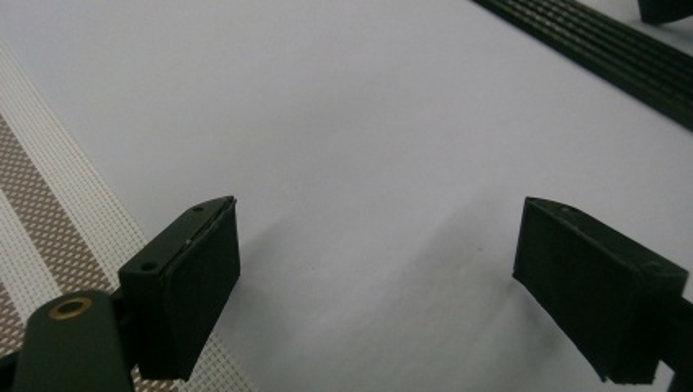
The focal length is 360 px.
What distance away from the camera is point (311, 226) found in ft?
0.366

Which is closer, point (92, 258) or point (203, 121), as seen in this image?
point (92, 258)

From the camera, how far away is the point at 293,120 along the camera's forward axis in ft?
0.430

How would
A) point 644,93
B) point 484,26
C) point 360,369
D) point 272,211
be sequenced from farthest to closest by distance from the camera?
1. point 484,26
2. point 644,93
3. point 272,211
4. point 360,369

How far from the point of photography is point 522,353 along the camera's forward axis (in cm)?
9.5

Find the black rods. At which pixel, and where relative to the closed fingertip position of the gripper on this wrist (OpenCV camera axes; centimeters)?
(603, 56), offset (9.5, -6.4, 3.0)

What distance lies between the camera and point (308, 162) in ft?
0.402

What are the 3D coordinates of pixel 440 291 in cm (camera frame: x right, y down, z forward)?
(2.7, 2.8, 10.3)

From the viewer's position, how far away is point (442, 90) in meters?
0.139

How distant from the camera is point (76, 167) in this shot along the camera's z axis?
121 millimetres

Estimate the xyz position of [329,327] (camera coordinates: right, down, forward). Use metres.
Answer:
(-0.005, 0.036, 0.098)

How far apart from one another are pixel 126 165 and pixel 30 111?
1.93 inches

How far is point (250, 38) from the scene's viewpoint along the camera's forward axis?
0.151 metres

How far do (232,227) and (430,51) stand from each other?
0.112m

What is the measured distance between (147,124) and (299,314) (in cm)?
9.0

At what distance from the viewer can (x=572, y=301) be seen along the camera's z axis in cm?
7.2

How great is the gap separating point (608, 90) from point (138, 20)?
0.201m

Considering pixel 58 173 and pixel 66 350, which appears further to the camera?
pixel 58 173
